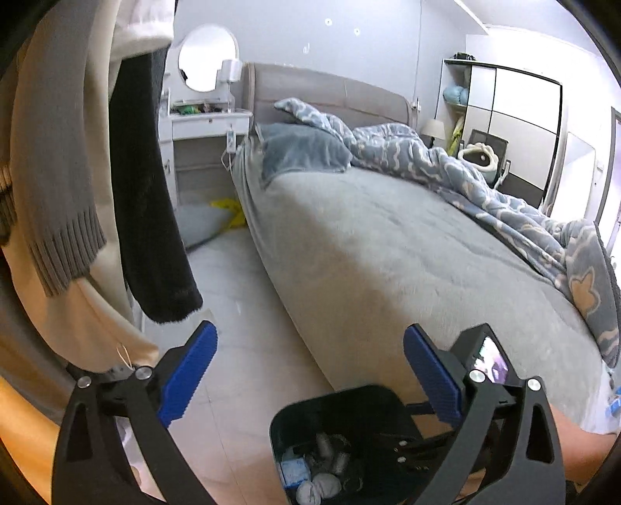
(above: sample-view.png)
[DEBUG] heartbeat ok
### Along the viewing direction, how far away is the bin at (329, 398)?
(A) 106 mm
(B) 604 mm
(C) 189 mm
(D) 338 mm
(D)

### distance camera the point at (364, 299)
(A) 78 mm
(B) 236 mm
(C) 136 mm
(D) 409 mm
(D)

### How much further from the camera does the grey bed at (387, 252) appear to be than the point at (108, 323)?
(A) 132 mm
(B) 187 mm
(B)

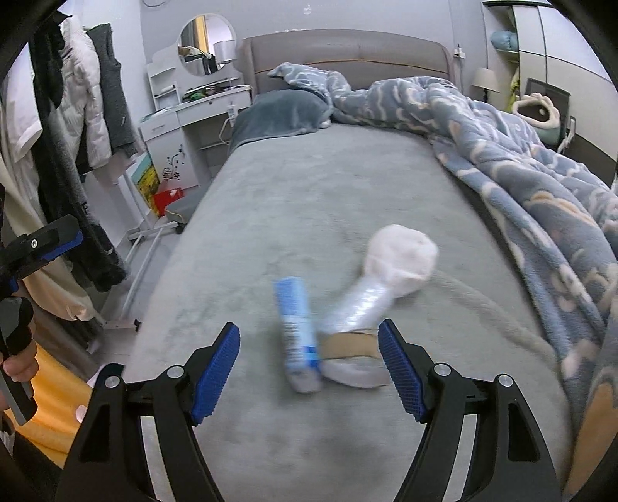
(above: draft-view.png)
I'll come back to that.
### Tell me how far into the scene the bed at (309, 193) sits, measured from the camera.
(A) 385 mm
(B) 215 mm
(A)

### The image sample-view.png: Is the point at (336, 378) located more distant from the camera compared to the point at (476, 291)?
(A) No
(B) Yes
(B)

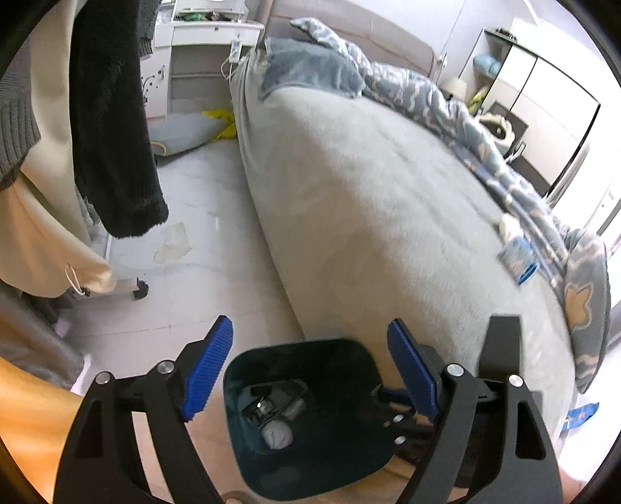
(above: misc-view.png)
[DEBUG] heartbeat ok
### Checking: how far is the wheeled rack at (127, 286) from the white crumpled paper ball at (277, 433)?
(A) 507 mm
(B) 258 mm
(A)

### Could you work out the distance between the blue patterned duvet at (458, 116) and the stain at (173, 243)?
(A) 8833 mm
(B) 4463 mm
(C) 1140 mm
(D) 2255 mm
(C)

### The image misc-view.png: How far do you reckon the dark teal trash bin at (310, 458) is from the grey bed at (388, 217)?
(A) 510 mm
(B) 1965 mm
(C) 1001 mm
(A)

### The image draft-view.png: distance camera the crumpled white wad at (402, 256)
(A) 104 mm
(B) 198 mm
(B)

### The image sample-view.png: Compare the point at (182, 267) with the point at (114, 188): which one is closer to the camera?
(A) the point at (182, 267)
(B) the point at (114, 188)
(B)

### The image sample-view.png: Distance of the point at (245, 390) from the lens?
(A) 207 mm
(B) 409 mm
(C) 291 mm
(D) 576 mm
(D)

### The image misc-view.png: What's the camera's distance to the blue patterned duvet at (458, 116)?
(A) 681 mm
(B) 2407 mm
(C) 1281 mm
(A)

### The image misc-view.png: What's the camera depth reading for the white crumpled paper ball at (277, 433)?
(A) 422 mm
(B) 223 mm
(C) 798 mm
(A)

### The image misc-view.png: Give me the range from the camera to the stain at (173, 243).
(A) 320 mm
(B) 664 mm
(B)

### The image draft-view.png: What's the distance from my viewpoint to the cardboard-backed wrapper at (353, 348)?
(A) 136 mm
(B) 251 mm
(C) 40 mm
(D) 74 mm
(A)

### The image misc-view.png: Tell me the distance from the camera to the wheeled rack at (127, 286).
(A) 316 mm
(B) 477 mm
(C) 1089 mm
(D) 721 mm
(B)

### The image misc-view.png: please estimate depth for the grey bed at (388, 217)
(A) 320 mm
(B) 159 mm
(A)

